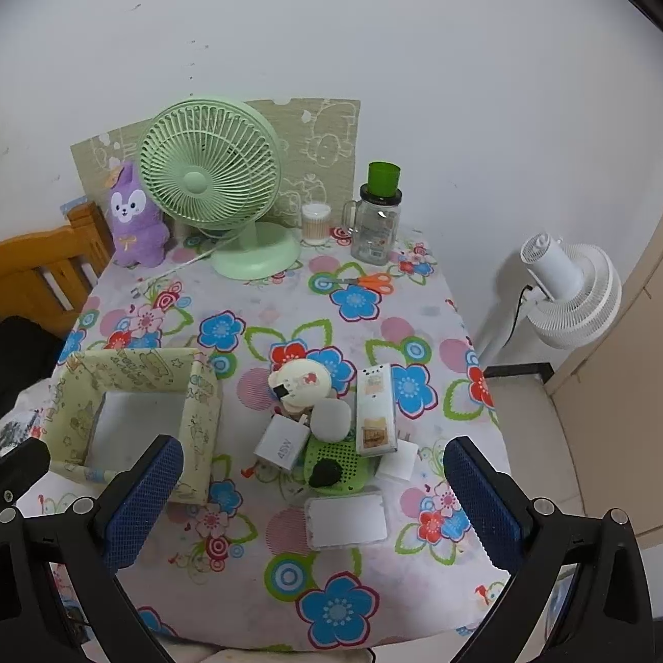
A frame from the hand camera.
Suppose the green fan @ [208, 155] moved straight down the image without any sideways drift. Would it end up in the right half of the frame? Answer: No
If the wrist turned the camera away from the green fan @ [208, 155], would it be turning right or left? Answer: Right
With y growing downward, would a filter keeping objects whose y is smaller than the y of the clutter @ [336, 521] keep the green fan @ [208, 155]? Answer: Yes
